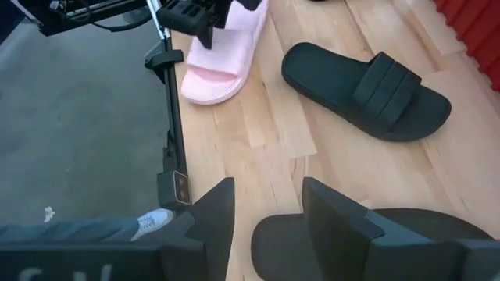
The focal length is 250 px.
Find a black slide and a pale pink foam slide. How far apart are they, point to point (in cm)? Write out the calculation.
Black slide: pixel (372, 92), depth ≈ 32.6 cm
Pale pink foam slide: pixel (219, 65), depth ≈ 41.1 cm
Gap in the image plane ≈ 21.5 cm
Depth gap = 41.1 - 32.6 = 8.5 cm
Distance = sqrt(gap in the image plane^2 + depth gap^2) = sqrt(21.5^2 + 8.5^2) = 23.1 cm
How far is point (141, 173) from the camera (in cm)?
131.4
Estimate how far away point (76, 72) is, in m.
1.66
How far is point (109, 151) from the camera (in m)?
1.39
